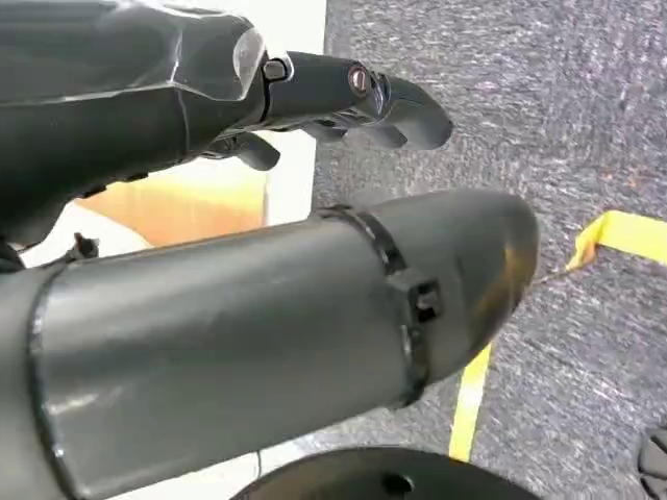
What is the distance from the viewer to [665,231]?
0.497 metres

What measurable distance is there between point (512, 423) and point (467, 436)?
0.379ft

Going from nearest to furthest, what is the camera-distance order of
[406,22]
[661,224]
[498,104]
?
1. [661,224]
2. [498,104]
3. [406,22]

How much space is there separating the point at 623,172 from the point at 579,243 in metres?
0.101

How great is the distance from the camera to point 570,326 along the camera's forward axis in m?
0.610

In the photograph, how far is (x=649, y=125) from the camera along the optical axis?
496 millimetres

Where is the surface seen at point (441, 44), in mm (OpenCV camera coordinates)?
(179, -343, 742)

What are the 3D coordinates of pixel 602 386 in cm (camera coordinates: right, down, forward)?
(35.3, 18.0, 58.1)

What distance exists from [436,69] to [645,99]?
346 mm

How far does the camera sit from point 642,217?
0.516 meters

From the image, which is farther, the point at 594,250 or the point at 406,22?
the point at 406,22

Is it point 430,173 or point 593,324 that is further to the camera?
point 430,173

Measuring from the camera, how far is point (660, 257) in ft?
1.655

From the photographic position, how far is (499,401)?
732mm

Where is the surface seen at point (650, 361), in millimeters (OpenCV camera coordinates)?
(378, 134, 527)

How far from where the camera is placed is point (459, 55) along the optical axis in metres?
0.713

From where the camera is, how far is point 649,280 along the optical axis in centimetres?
51.8

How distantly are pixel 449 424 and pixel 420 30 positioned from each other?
0.717 m

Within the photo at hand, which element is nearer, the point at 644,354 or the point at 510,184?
the point at 644,354

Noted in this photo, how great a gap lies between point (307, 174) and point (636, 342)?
2.703 ft

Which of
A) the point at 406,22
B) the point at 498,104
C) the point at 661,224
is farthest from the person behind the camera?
the point at 406,22

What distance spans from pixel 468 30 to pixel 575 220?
1.111 feet

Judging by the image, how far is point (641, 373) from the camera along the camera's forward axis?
0.538m
